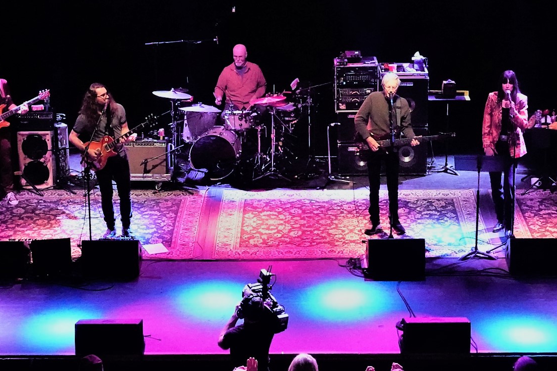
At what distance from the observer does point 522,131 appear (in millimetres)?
12165

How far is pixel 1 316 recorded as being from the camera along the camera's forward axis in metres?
8.79

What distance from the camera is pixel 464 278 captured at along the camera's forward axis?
9637 mm

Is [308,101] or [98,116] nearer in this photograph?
[98,116]

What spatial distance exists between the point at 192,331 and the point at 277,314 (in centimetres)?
152

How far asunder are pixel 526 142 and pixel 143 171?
17.2ft

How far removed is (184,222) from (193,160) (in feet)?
4.70

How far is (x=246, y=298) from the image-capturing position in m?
6.99

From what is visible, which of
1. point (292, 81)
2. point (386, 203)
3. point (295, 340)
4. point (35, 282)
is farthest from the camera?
point (292, 81)

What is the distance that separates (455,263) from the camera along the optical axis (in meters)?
10.0

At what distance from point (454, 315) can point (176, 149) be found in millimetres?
5578

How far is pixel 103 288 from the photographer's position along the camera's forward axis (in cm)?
950

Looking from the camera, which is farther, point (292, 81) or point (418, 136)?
point (292, 81)

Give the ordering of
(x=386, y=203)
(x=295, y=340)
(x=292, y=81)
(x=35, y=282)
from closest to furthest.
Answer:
1. (x=295, y=340)
2. (x=35, y=282)
3. (x=386, y=203)
4. (x=292, y=81)

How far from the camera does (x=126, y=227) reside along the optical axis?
1051cm

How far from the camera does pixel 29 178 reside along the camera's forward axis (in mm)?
12581

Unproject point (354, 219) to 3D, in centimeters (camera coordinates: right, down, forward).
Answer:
(93, 42, 1134)

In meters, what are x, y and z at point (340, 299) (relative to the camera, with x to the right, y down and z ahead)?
(0.61, 1.12, 9.11)

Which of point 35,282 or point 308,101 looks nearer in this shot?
point 35,282

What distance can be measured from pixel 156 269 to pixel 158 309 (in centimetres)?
117

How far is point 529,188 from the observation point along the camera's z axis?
12366 mm

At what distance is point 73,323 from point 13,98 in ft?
20.2

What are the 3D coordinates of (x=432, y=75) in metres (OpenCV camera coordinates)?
(2.41, -1.73, 14.39)
